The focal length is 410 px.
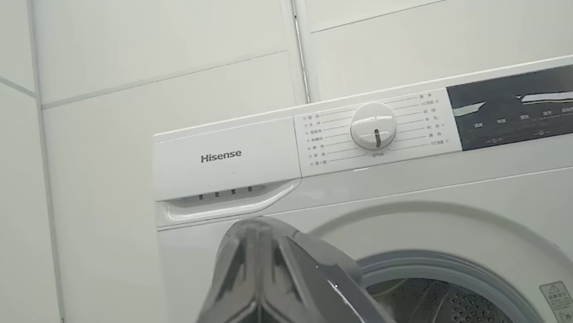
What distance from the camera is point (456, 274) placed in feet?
1.51

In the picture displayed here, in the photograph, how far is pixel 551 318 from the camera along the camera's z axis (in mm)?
449

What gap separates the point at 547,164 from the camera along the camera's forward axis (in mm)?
435

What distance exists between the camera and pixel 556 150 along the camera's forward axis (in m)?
0.43

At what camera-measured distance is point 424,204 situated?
1.526 feet

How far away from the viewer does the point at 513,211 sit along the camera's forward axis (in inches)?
17.54

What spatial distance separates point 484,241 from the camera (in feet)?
1.51

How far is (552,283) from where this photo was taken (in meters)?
0.45

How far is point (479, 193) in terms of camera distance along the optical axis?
1.479ft
